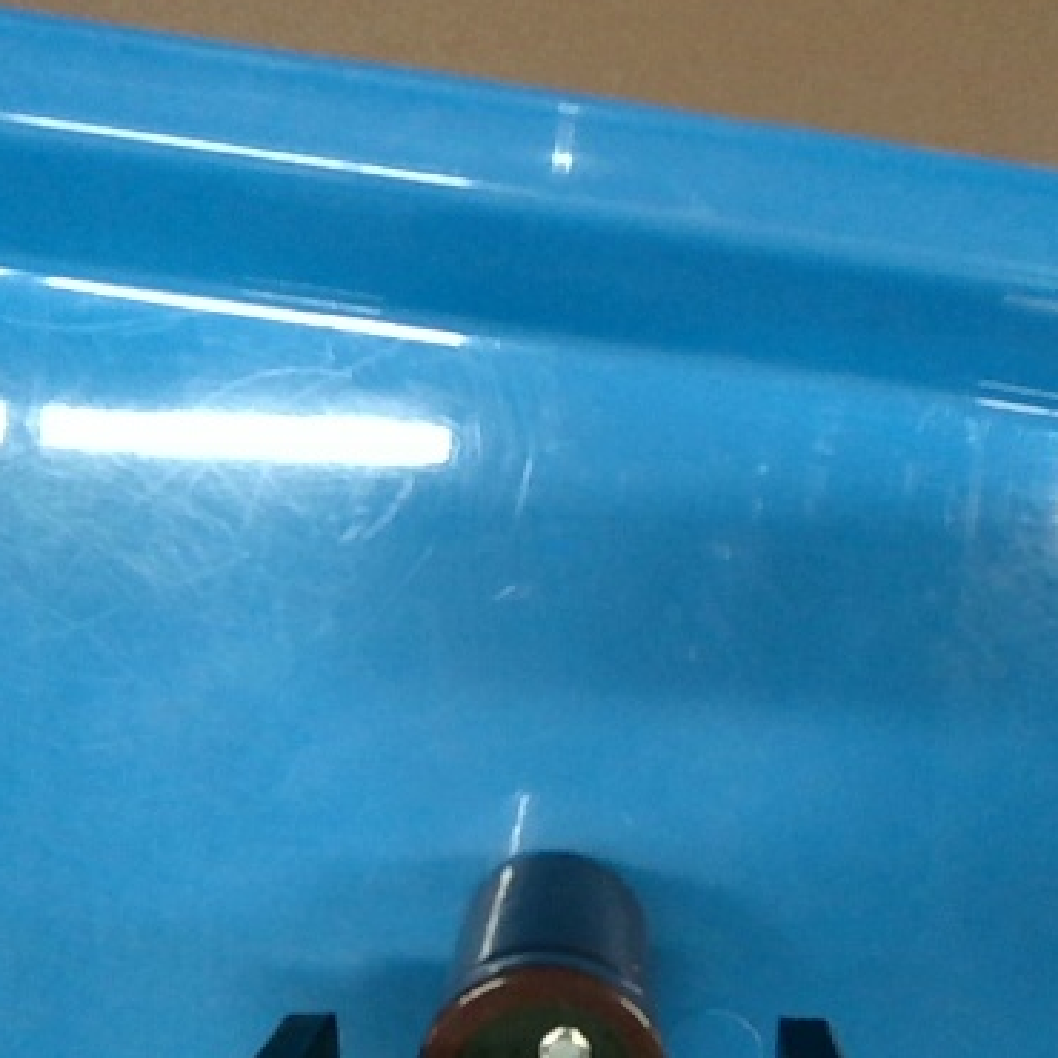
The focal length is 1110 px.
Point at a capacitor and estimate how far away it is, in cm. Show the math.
Location: (541, 1025)
Edges: (430, 1025), (656, 1025)
Apparent size = 656 − 430 = 226 px
Real size ≈ 2.7 cm
Depth = focal length × real size ÷ apparent size = 1110 × 2.7 ÷ 226 = 13.3 cm
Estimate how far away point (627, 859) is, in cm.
17.7
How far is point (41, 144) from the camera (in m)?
0.135
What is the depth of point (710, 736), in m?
0.174
